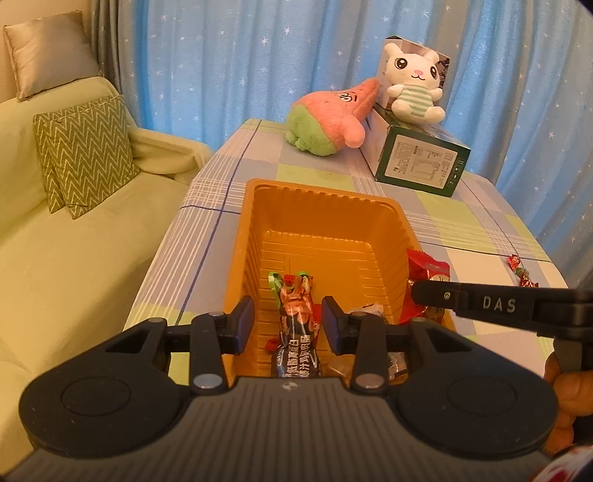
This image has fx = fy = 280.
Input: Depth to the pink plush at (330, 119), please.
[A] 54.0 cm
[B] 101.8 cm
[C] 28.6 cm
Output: A
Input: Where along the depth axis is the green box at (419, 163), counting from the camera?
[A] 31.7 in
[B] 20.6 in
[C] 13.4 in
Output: B
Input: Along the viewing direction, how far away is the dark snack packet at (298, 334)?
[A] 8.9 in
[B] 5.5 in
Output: A
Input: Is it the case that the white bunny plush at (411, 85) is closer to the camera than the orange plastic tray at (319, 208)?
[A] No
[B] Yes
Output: A
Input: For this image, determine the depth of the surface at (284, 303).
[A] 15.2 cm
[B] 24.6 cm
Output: B
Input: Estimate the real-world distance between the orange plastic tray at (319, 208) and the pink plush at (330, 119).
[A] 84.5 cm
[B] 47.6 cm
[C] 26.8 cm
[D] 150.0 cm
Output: C
